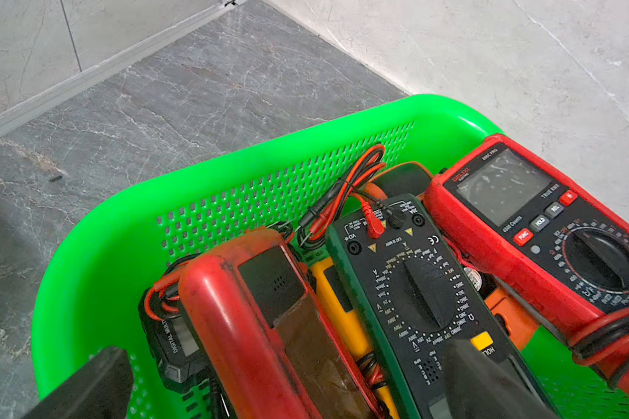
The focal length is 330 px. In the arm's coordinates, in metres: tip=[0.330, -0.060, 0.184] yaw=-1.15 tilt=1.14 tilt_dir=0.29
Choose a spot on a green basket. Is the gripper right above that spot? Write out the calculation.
Green basket: pixel (179, 213)
Going straight down, the gripper lands at: (245, 396)
Error right in the image ≈ -0.046 m
Error up in the image ≈ 0.094 m
Image right, in the arm's axes = (cos(yaw), sin(yaw)) = (cos(-1.15), sin(-1.15)) = (0.408, -0.913)
Image up, in the arm's axes = (-sin(yaw), cos(yaw)) = (0.913, 0.408)
Move = error right · image right + error up · image up = -0.046 · (0.408, -0.913) + 0.094 · (0.913, 0.408) = (0.067, 0.080) m
New position = tip + move = (0.330, -0.060) + (0.067, 0.080) = (0.397, 0.020) m
Length of the move = √(0.067² + 0.080²) = 0.104 m
Lined up (within 0.02 m)? 0.104 ≥ 0.02, so no
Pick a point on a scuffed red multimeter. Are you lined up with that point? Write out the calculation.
Scuffed red multimeter: pixel (534, 230)
Going straight down, the gripper lands at: (245, 396)
Error right in the image ≈ 0.196 m
Error up in the image ≈ 0.095 m
Image right, in the arm's axes = (cos(yaw), sin(yaw)) = (cos(-1.15), sin(-1.15)) = (0.408, -0.913)
Image up, in the arm's axes = (-sin(yaw), cos(yaw)) = (0.913, 0.408)
Move = error right · image right + error up · image up = 0.196 · (0.408, -0.913) + 0.095 · (0.913, 0.408) = (0.167, -0.140) m
New position = tip + move = (0.330, -0.060) + (0.167, -0.140) = (0.497, -0.200) m
Length of the move = √(0.167² + (-0.140)²) = 0.218 m
Lined up (within 0.02 m)? 0.218 ≥ 0.02, so no
